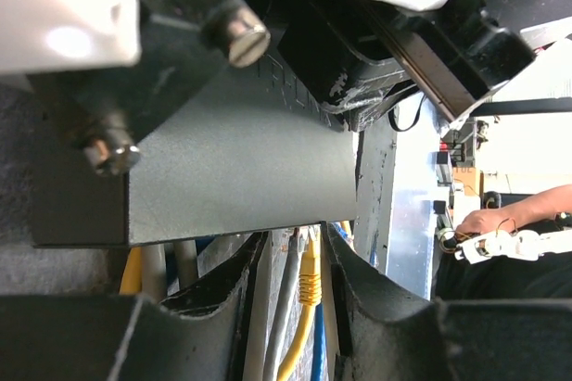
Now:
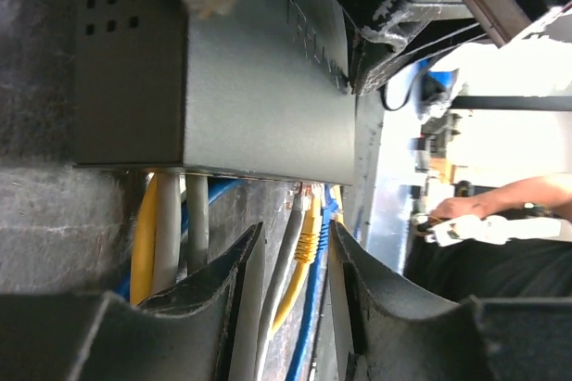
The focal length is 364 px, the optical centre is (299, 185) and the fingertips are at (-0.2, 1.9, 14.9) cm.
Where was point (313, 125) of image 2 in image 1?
[299, 171]
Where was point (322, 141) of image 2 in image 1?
[311, 184]
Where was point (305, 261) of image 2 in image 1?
[310, 304]
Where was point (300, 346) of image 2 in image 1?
out of view
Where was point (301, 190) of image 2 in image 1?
[295, 232]
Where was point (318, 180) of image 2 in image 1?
[309, 223]
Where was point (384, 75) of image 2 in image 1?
[377, 112]
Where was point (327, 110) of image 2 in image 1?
[317, 152]
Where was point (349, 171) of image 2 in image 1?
[348, 205]
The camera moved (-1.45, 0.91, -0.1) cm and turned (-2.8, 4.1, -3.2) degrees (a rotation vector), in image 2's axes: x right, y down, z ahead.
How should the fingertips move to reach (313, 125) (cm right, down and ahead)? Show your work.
In image 1: (299, 171)
Lens distortion: small
Without the rotation = (299, 171) rotated by (2.8, -4.1, 3.2) degrees = (274, 152)
Disparity in x = 274 - 313 = -39 px
Pixels from centre = 274 - 299 = -25 px
Depth = (focal length · move right - pixels from centre · move ahead) / disparity = (364 · (-1.45) - (-25) · (-0.1)) / (-39) = (-527.8 - 2.5) / (-39) = -530.3 / (-39) = 13.6 cm
Right of the camera = (x - centre x) · depth / focal length = (313 - 299) · 13.6 / 364 = 0.5 cm
Down from the camera = (y - centre y) · depth / focal length = (125 - 185) · 13.6 / 364 = -2.2 cm
Offset = (right, down, depth) - fingertips = (0.5, -2.2, 13.6) - (-0.2, 1.9, 14.9) = (0.7, -4.1, -1.3) cm
Would the fingertips close on that exact spot? no
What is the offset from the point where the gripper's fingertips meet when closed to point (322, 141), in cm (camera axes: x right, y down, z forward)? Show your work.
In image 1: (311, 184)
Lens distortion: small
Without the rotation = (311, 184) rotated by (2.8, -4.1, 3.2) degrees = (285, 166)
Disparity in x = 285 - 322 = -37 px
Pixels from centre = 285 - 299 = -14 px
Depth = (focal length · move right - pixels from centre · move ahead) / disparity = (364 · (-1.45) - (-14) · (-0.1)) / (-37) = (-527.8 - 1.4) / (-37) = -529.2 / (-37) = 14.3 cm
Right of the camera = (x - centre x) · depth / focal length = (322 - 299) · 14.3 / 364 = 0.9 cm
Down from the camera = (y - centre y) · depth / focal length = (141 - 185) · 14.3 / 364 = -1.7 cm
Offset = (right, down, depth) - fingertips = (0.9, -1.7, 14.3) - (-0.2, 1.9, 14.9) = (1.1, -3.6, -0.6) cm
Would the fingertips close on that exact spot? no
